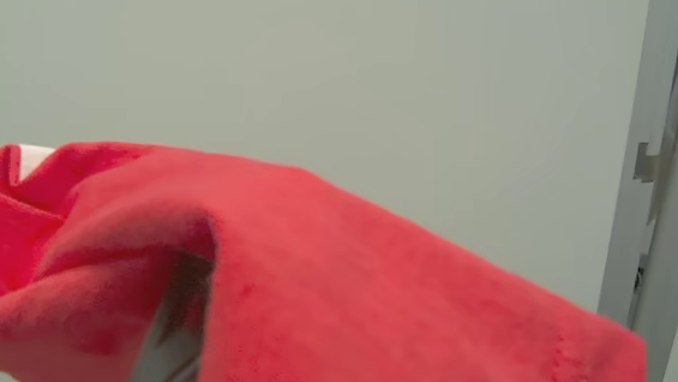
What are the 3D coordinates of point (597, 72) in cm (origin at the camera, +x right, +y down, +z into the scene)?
(23.0, -10.6, 61.5)

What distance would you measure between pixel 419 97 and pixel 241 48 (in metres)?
0.181

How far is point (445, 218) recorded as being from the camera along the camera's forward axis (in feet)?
2.138

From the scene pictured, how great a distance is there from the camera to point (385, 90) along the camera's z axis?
620mm

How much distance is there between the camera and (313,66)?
61.3cm

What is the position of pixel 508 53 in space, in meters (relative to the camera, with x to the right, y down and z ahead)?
(0.152, -0.126, 0.611)

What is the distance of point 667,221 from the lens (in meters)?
0.643

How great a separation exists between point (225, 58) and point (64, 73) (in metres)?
0.179

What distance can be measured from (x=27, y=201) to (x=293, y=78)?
0.487m

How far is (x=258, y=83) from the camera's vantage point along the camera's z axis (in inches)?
24.28

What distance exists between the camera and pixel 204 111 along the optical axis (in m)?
0.625

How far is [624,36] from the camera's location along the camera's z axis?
60.7 cm

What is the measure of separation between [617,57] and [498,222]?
18.1cm

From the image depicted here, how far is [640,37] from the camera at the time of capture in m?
0.608
